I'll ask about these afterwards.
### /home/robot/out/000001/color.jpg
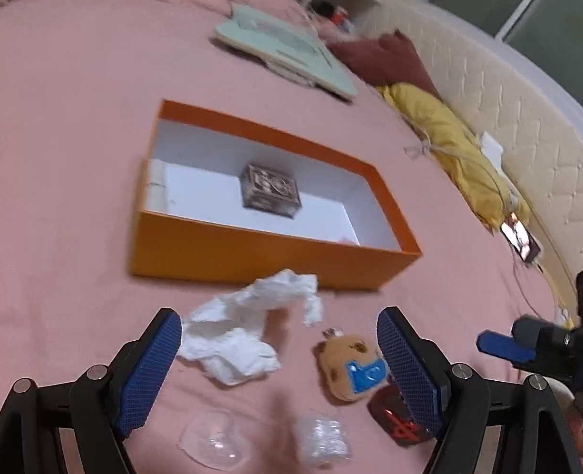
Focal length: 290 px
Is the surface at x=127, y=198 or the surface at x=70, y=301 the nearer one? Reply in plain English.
the surface at x=70, y=301
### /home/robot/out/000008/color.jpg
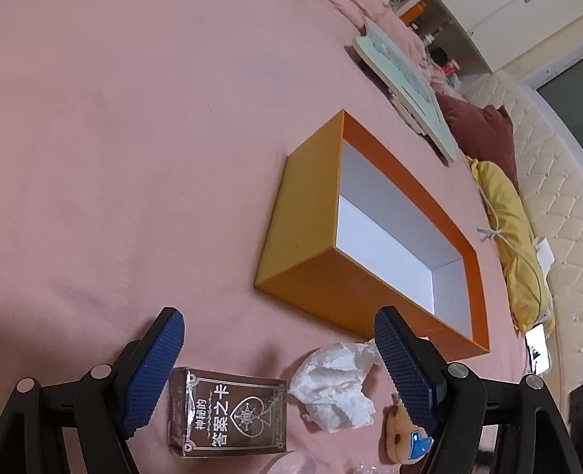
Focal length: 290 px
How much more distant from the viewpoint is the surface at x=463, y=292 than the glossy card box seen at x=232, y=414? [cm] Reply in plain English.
17.8 centimeters behind.
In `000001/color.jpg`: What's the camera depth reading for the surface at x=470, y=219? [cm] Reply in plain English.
It's about 60.9 centimeters away.
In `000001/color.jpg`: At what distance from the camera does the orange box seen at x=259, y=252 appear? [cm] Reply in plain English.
18.4 centimeters from the camera.
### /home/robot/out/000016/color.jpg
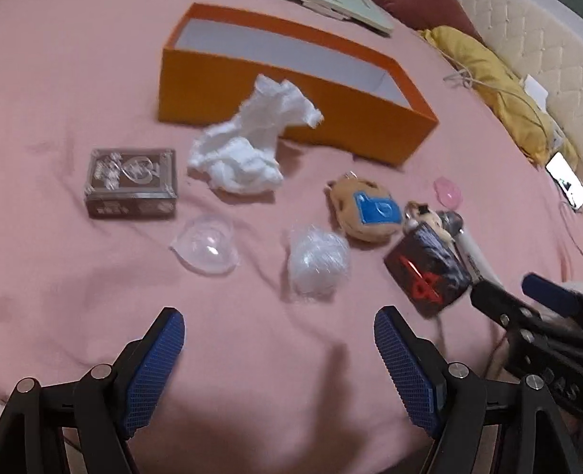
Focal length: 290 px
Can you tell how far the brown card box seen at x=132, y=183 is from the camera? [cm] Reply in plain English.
Around 14.5 centimeters.
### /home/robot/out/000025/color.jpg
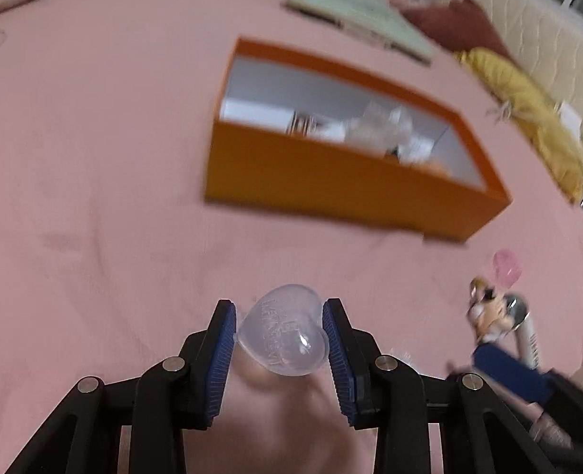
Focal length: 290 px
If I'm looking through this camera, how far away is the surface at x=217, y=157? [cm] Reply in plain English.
The depth is 15.7 centimeters.
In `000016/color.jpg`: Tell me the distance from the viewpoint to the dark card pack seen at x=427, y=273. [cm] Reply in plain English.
About 17.7 centimeters from the camera.
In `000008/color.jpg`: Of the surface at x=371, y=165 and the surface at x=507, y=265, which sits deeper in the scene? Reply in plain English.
The surface at x=507, y=265 is deeper.
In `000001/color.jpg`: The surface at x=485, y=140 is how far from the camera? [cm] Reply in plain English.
The depth is 79.8 centimeters.
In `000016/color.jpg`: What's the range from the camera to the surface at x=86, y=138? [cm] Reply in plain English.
Maybe 16.6 centimeters.
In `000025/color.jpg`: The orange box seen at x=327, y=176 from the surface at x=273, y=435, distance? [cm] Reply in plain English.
It comes to 14.4 centimeters.
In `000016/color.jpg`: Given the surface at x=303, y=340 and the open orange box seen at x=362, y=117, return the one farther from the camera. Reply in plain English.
The open orange box seen at x=362, y=117 is the farther one.
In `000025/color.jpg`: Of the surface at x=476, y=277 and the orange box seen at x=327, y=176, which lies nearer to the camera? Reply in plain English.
The orange box seen at x=327, y=176.
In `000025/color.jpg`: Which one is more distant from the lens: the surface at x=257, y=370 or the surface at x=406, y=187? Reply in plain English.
The surface at x=406, y=187 lies farther out.
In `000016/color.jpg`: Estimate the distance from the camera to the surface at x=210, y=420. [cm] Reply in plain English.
It's 11.4 centimeters away.
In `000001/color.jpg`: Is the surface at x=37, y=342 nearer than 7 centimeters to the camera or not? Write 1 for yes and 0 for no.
0
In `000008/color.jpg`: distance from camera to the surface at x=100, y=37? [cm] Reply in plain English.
Around 15.2 centimeters.
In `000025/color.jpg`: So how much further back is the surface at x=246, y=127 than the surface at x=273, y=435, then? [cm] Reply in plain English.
About 2.9 centimeters.
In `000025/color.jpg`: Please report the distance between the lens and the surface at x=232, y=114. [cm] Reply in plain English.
It's roughly 22.5 centimeters from the lens.
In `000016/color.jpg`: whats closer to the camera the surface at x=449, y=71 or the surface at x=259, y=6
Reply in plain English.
The surface at x=259, y=6 is in front.
